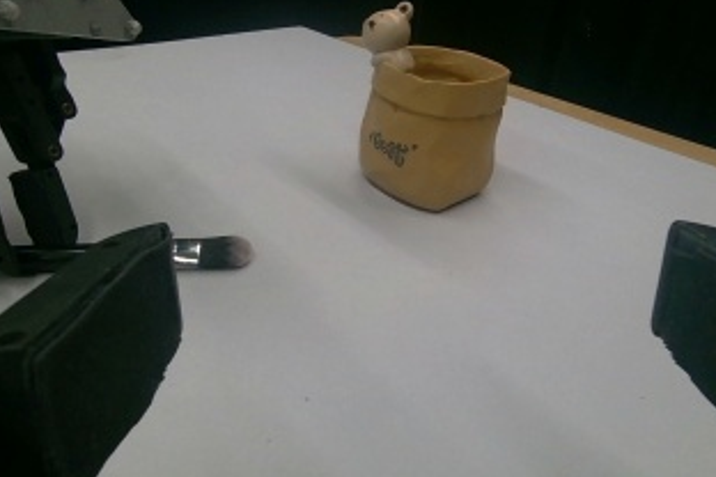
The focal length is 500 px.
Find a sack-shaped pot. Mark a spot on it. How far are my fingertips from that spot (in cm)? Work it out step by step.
Where the fingertips would meet: at (408, 235), depth ~ 11.2 cm
Sack-shaped pot: at (432, 120), depth ~ 26.6 cm
Ahead = object depth - fingertip depth = 26.6 - 11.2 = 15.4 cm
Right of the fingertips ~ 2.5 cm
Down from the fingertips ~ -5.2 cm
Straight-line distance = sqrt(ahead**2 + right**2 + down**2) = sqrt(15.4**2 + 2.5**2 + (-5.2)**2) = 16.4 cm
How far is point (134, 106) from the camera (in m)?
0.413
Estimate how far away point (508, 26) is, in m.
1.549
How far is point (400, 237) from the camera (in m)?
0.273
